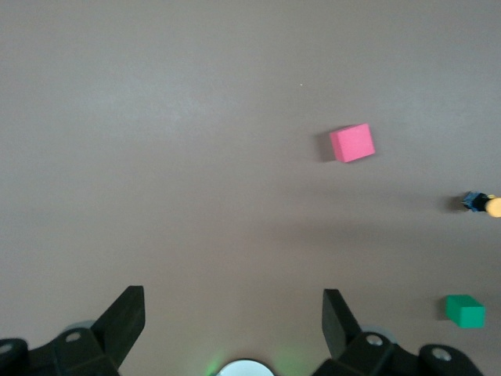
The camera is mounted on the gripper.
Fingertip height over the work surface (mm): 489
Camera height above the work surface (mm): 640
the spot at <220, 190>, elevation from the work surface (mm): 0
